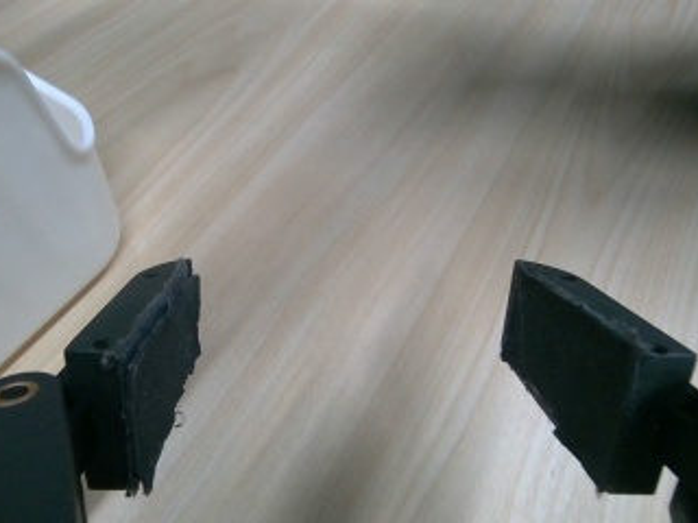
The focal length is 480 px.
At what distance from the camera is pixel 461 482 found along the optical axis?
139mm

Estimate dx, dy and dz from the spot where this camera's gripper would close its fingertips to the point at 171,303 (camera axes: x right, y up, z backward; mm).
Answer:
(-31, 0, 34)

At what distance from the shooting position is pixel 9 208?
0.105 m

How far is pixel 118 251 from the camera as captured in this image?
0.548 ft

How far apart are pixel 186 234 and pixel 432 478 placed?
0.384ft

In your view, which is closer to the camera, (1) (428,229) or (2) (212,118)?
(1) (428,229)

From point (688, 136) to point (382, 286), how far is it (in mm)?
160

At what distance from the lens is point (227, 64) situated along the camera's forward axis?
22.3 cm

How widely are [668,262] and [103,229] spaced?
0.657ft

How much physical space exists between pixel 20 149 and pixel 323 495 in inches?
4.63

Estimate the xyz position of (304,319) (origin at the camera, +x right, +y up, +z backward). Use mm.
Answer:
(-15, -20, -160)

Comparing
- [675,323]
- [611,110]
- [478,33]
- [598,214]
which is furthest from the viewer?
[478,33]

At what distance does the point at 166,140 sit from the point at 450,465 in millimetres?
164

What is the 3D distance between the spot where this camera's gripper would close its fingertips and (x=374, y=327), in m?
0.050

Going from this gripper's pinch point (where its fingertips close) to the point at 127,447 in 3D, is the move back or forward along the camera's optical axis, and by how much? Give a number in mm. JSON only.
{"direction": "back", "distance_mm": 49}

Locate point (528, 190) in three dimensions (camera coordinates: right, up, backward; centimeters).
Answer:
(7.2, 2.9, -19.7)

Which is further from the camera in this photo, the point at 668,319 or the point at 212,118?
the point at 212,118

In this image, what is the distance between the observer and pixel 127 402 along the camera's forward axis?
0.208ft

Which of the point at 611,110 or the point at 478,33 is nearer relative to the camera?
the point at 611,110

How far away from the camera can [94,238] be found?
0.142m

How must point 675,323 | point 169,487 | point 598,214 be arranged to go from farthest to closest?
point 598,214, point 675,323, point 169,487

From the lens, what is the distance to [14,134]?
0.095 metres

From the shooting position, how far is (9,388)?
2.38 inches

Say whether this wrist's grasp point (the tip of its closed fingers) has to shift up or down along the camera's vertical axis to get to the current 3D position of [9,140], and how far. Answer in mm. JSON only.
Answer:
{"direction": "up", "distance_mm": 34}

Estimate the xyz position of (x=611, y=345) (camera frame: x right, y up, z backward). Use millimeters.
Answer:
(39, -13, -74)

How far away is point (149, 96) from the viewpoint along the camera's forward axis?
20.8cm
